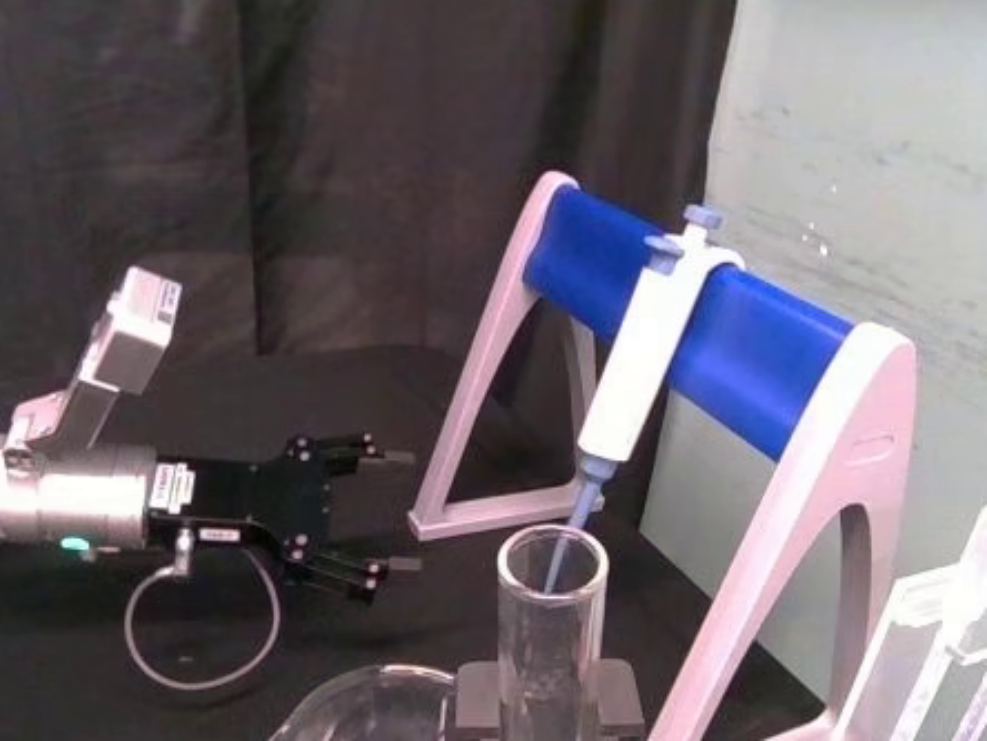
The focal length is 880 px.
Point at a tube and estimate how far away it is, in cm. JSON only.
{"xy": [547, 653], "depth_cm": 13.4}
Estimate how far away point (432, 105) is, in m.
0.87
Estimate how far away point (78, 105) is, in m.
0.74
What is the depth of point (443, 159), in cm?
90.6
